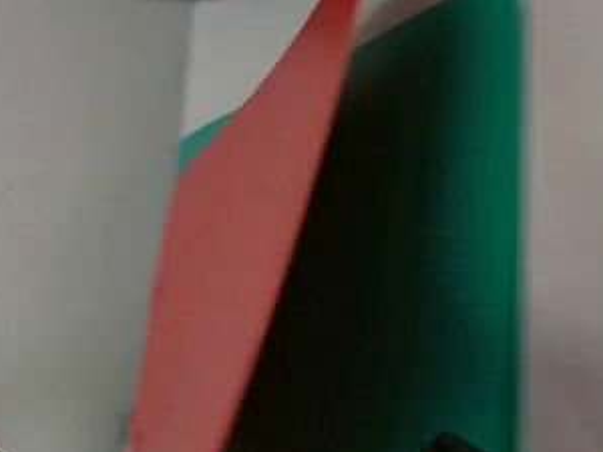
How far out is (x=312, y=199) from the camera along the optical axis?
33.5cm

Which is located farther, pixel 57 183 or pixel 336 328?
pixel 57 183

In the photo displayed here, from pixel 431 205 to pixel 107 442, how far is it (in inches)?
20.85

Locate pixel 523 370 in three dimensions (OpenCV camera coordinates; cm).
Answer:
(6.0, 3.9, 21.7)

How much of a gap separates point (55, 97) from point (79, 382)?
24.5cm

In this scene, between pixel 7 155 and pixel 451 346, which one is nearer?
pixel 451 346

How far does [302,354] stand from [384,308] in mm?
72

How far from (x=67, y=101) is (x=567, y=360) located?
18.23 inches

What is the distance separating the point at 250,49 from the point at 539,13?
206 millimetres

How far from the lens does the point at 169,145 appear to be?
0.618m

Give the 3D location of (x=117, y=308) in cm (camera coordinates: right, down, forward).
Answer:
(-15.5, 6.9, 65.1)

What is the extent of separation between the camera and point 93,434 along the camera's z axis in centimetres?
68.6

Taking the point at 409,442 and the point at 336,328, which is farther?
the point at 336,328

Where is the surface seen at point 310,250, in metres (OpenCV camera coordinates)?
(0.003, 0.011, 0.335)

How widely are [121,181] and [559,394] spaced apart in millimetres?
467

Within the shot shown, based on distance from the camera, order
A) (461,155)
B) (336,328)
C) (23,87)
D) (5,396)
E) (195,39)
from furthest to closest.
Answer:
(5,396) → (23,87) → (195,39) → (336,328) → (461,155)

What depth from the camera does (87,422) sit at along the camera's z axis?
2.229 feet

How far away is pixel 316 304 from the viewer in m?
0.330

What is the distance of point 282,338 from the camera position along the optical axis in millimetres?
360

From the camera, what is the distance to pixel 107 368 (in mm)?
668

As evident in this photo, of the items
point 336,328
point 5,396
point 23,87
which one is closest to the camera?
point 336,328

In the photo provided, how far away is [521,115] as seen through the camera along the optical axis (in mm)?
221

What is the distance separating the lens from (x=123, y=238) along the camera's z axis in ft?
2.075
